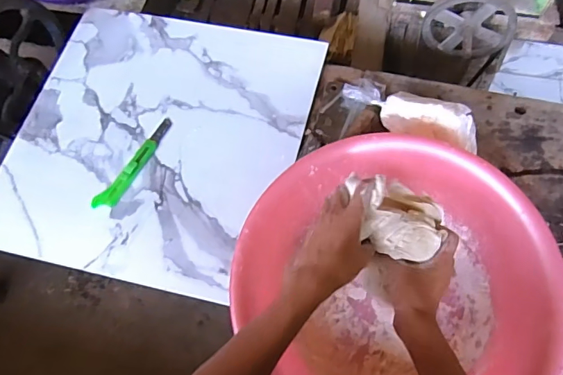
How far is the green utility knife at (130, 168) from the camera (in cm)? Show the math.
Edge pixels: (171, 121), (93, 208)
Physical size across the line of sight ≈ 19.7 cm
Size in the image = √((171 - 93)² + (208 - 121)²) = 117 px
Focal length ≈ 450 px
Depth = focal length · physical size / size in the image = 450 · 19.7 / 117 = 75.8 cm
